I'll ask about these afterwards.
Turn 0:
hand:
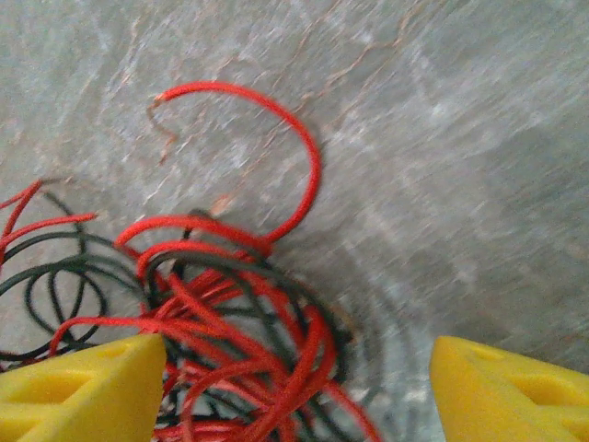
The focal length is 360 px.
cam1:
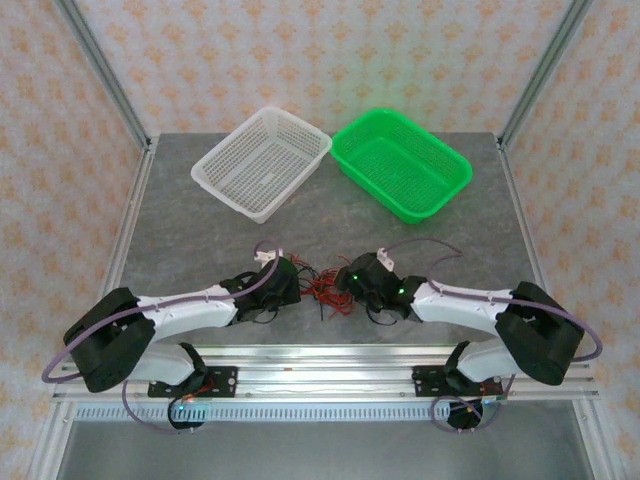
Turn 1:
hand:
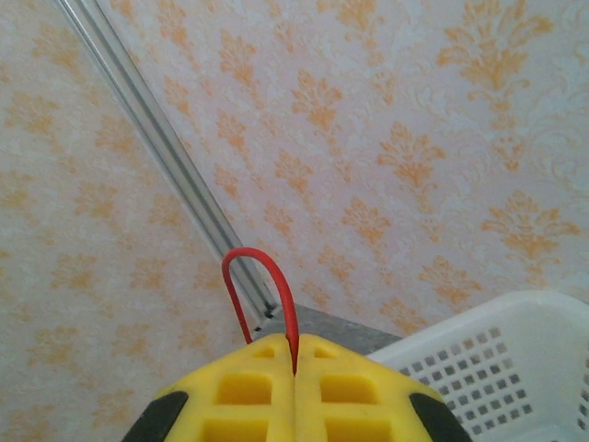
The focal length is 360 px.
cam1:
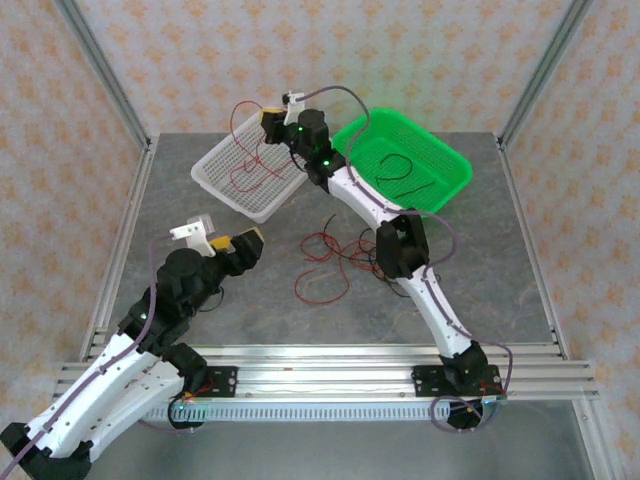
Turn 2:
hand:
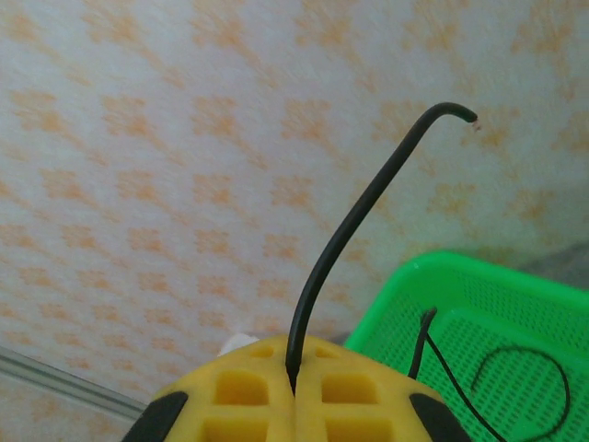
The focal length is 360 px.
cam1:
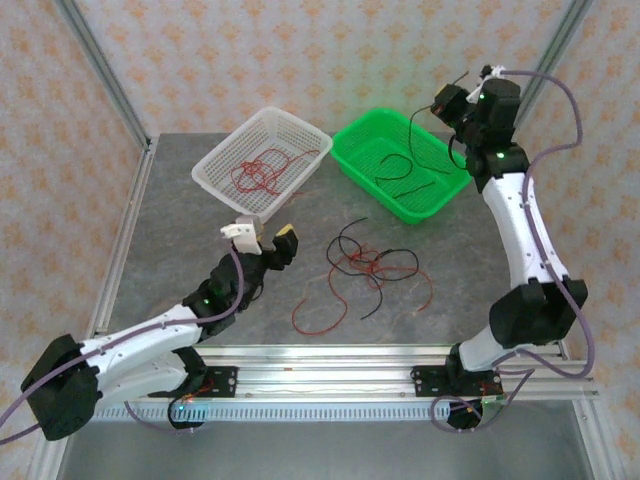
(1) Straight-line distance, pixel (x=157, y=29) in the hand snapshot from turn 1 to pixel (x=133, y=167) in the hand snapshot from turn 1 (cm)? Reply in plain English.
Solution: Straight line: 19.1 cm.
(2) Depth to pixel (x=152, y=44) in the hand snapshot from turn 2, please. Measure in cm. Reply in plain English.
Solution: Roughly 32.6 cm from the viewpoint.
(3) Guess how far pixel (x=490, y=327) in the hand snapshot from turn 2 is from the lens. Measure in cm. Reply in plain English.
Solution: Estimated at 45.8 cm.
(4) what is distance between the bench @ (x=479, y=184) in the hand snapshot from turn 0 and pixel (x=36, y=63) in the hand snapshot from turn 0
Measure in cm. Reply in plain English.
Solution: It's about 25.9 cm.
